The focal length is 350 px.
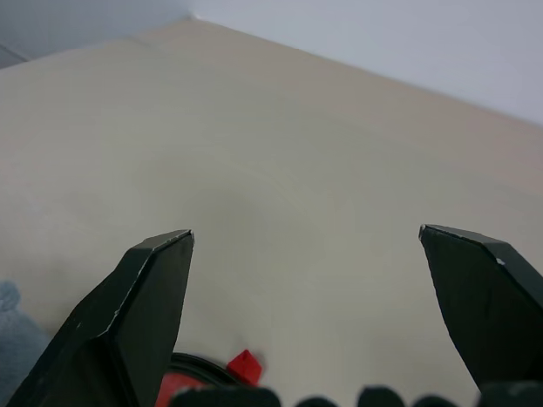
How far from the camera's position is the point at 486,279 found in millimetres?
73

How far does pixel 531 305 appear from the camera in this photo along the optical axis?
0.063 m

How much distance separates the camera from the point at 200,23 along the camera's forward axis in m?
0.854

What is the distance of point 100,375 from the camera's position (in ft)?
0.191

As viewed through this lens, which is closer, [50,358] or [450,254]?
[50,358]

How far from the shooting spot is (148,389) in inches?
2.69

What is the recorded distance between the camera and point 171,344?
0.082m

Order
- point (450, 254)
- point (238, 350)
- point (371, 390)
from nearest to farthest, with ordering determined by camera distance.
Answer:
point (371, 390) → point (450, 254) → point (238, 350)

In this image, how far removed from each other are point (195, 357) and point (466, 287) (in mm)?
225

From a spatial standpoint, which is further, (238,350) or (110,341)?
(238,350)

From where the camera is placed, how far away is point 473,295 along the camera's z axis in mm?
78

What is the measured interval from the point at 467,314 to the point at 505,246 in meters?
0.018

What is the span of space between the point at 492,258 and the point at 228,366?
0.223 m

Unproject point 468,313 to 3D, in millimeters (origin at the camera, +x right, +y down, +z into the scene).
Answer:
(46, 25, 79)

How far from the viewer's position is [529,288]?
0.065 metres

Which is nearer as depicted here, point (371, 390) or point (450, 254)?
point (371, 390)

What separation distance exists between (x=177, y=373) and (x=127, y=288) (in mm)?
209

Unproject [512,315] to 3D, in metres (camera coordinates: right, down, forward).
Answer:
(0.047, 0.022, 0.066)

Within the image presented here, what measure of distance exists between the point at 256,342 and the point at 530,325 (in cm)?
23.0

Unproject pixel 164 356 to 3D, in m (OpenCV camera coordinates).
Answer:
(-0.024, 0.035, 0.077)

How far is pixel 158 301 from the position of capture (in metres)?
0.074

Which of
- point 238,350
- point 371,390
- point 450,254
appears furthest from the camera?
point 238,350
